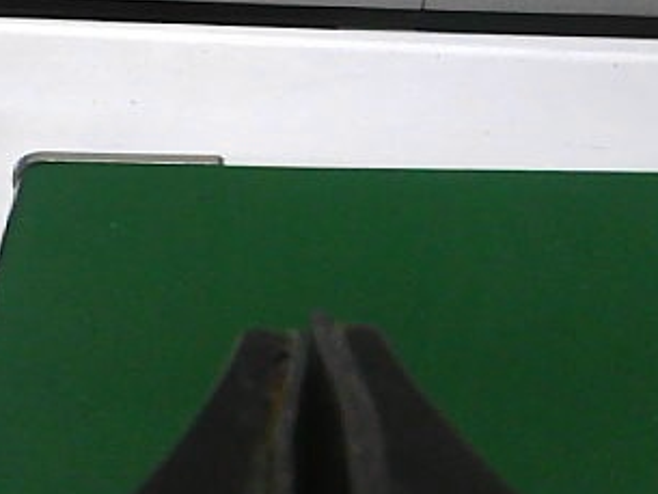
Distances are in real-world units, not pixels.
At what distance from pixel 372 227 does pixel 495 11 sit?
24.5 centimetres

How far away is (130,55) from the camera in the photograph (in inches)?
21.83

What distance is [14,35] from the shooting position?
560mm

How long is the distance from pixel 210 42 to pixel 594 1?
0.21m

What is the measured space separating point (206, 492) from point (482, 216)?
1.055 feet

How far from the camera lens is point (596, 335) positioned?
361mm

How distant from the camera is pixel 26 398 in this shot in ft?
1.09

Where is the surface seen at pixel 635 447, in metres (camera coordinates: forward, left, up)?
(0.334, -0.093, -0.061)

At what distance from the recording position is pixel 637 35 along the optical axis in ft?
1.95

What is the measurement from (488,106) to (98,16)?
220 millimetres

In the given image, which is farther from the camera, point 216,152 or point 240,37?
point 240,37

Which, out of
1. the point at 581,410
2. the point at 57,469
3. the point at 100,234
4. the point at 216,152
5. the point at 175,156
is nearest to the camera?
the point at 57,469

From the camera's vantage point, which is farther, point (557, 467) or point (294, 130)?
point (294, 130)

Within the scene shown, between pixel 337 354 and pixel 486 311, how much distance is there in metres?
0.26

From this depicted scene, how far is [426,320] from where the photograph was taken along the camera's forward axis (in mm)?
361

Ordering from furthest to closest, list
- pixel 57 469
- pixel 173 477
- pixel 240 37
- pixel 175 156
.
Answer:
pixel 240 37 → pixel 175 156 → pixel 57 469 → pixel 173 477

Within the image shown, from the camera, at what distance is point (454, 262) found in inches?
14.94

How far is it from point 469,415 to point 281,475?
25.9cm

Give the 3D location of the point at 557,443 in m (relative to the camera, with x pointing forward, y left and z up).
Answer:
(0.333, -0.070, -0.059)

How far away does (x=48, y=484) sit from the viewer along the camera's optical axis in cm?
31.4

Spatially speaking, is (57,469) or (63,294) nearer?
(57,469)

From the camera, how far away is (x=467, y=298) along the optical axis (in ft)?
1.21

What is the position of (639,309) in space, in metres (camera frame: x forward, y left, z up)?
(0.370, -0.106, -0.021)
